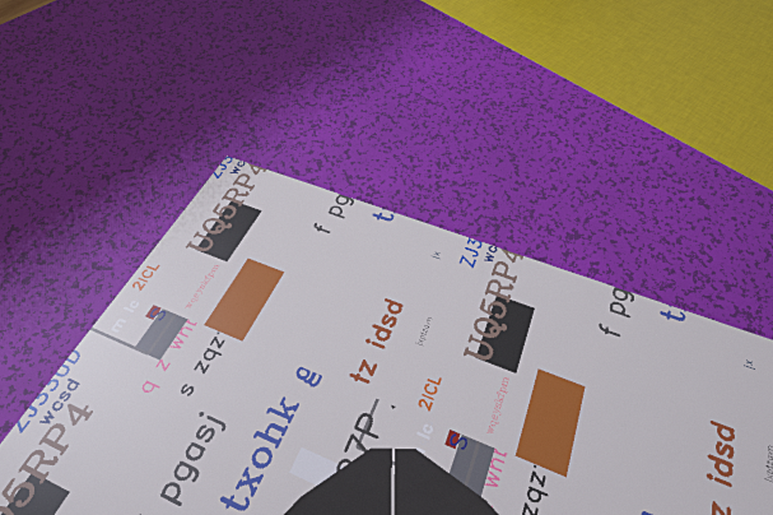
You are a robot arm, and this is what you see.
How far do I shift left or right to line up with pixel (x=7, y=418)?
a. right 6.3 inches
b. left 6.3 inches
b.
Which way should I jog the tool to line it up with pixel (x=721, y=432), left or right?
a. left
b. right
b.
Tell me how to nudge the arm so it's aiming right at pixel (x=24, y=193).
a. right 7.8 inches and down 2.9 inches
b. left 7.8 inches and down 2.9 inches
c. left 7.8 inches and up 2.9 inches
d. right 7.8 inches and up 2.9 inches
c.
Forward gap along the tool axis between gripper tips and the sheet of paper @ (x=390, y=355)?
a. 4.2 inches
b. 8.7 inches
c. 17.8 inches
d. 2.1 inches
a.
Tell me how much farther the gripper must advance to line up with pixel (x=721, y=432).
a. 7.8 inches
b. 3.6 inches
b.
What's the camera depth reading for pixel (x=24, y=193)?
a. 18.5 inches
b. 12.0 inches
b.
